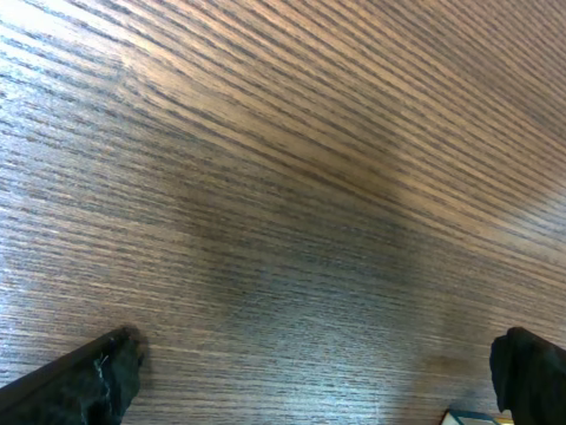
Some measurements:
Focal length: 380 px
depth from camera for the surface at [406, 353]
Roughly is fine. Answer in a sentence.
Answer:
The camera is separated from the surface at [406, 353] by 13 cm.
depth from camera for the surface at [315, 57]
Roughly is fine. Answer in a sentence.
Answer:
The camera is separated from the surface at [315, 57] by 10 cm.
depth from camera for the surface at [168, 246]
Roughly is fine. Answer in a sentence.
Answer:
The camera is separated from the surface at [168, 246] by 10 cm.
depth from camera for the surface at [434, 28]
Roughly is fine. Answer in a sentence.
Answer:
The camera is separated from the surface at [434, 28] by 11 cm.
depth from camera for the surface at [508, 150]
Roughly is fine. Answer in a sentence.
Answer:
The camera is separated from the surface at [508, 150] by 12 cm.
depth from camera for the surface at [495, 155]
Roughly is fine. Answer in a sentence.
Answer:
The camera is separated from the surface at [495, 155] by 12 cm.
